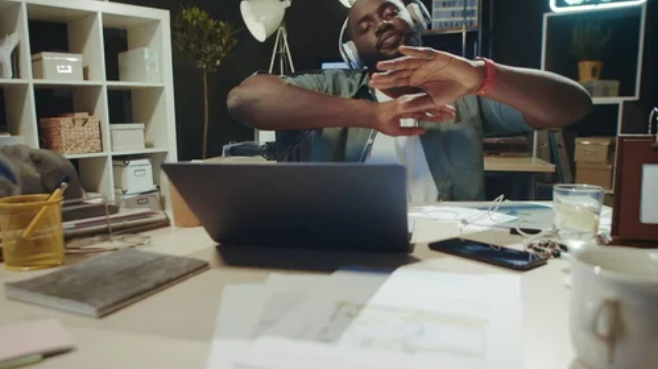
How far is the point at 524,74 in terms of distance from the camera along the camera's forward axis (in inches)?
59.2

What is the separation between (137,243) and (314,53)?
3940 millimetres

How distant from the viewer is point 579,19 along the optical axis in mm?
3902

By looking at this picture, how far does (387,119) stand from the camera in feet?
5.34

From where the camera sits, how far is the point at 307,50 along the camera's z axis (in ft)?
15.4

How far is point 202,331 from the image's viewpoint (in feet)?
1.91

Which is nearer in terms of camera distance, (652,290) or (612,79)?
(652,290)

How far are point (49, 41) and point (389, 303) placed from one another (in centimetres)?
319

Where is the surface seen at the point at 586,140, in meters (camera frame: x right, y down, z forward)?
(1.80, -0.31, 3.71)

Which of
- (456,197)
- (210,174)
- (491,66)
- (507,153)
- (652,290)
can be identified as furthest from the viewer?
(507,153)

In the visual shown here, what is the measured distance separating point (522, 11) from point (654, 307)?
440 cm

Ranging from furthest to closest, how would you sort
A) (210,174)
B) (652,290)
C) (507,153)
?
(507,153) → (210,174) → (652,290)

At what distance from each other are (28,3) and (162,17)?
80 centimetres

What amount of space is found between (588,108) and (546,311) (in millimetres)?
1210

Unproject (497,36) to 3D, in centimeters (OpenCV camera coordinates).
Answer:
(142, -126, 445)

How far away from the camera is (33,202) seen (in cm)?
84

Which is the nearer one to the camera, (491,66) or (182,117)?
(491,66)

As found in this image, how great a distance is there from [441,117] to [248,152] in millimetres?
1937

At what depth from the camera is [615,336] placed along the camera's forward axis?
472 mm

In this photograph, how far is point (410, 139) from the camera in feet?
6.30

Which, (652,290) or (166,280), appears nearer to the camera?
(652,290)

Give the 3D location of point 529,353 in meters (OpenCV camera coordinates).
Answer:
(0.20, 0.17, 0.53)

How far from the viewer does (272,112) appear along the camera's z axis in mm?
1789
